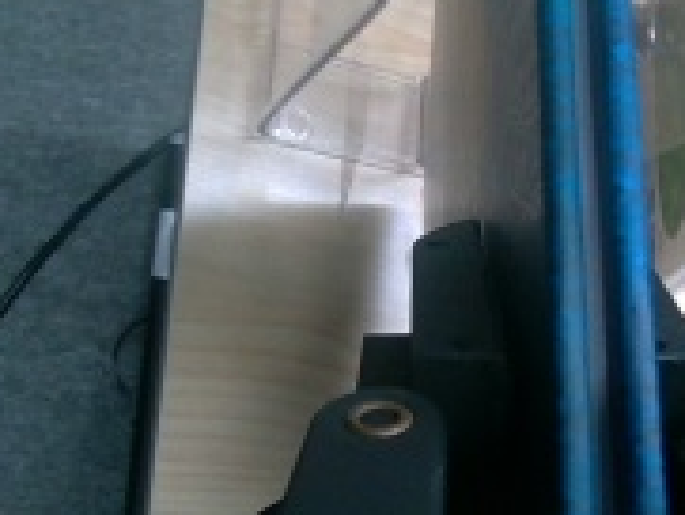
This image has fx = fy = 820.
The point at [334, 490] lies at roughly 2.6 inches from the camera.
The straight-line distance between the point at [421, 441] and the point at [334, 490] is 0.4 inches.
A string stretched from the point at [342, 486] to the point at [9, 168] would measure 38.1 inches.
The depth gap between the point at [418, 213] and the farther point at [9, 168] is 22.0 inches.
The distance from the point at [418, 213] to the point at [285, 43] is 3.9 inches.
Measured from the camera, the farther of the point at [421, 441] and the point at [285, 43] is the point at [285, 43].
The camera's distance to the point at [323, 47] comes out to 11.6 inches.
